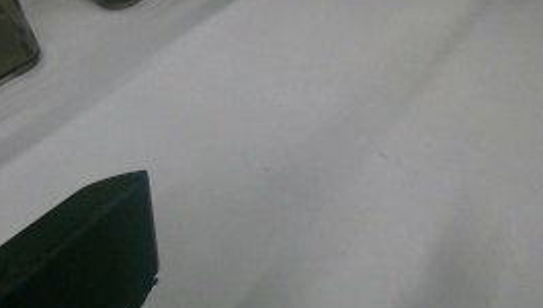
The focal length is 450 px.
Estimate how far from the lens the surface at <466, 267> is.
Roughly 13.2 cm.
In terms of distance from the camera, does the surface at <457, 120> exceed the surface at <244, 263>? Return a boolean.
true
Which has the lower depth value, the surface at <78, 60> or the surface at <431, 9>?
The surface at <78, 60>, by the look of it.
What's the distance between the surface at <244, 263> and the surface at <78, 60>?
The distance is about 11.1 cm.
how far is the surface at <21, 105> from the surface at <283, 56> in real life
Estimated: 10.0 cm.
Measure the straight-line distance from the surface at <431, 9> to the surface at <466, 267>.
I get 14.0 cm.
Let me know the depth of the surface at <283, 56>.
I'd estimate 19.2 cm.
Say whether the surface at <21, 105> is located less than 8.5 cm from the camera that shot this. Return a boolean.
false
